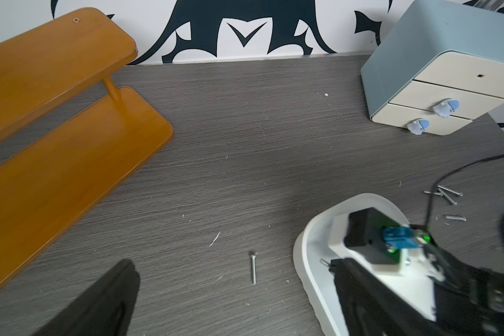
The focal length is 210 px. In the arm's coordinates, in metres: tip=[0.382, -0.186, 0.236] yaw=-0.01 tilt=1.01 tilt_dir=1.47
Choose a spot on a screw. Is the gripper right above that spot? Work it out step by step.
Screw: at (253, 254)
Spot straight below the gripper: (210, 281)
Error right in the image ≈ 0.061 m
Error up in the image ≈ 0.032 m
Image right, in the arm's axes = (cos(yaw), sin(yaw)) = (cos(-0.01), sin(-0.01)) = (1.000, -0.010)
Image up, in the arm's axes = (-sin(yaw), cos(yaw)) = (0.010, 1.000)
Move = error right * image right + error up * image up = 0.061 * (1.000, -0.010) + 0.032 * (0.010, 1.000) = (0.061, 0.031) m
Goal = tip + move = (0.382, -0.186) + (0.061, 0.031) = (0.443, -0.155) m
Length of the move = sqrt(0.061^2 + 0.031^2) = 0.068 m
Lined up (within 0.02 m)? 0.068 >= 0.02, so no
